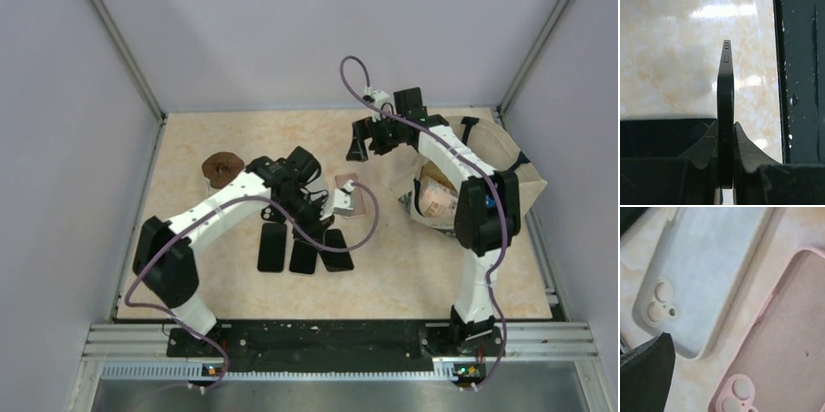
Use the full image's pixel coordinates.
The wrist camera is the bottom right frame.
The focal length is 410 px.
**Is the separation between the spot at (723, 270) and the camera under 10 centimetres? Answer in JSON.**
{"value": false}

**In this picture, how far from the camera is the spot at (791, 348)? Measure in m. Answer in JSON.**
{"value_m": 0.285}

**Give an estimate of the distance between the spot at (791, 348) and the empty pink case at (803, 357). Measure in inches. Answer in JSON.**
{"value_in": 0.4}

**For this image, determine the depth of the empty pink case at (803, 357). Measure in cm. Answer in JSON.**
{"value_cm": 28.1}

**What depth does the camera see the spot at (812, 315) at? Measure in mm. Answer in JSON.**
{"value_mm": 275}

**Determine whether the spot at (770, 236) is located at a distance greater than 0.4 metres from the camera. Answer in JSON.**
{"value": false}

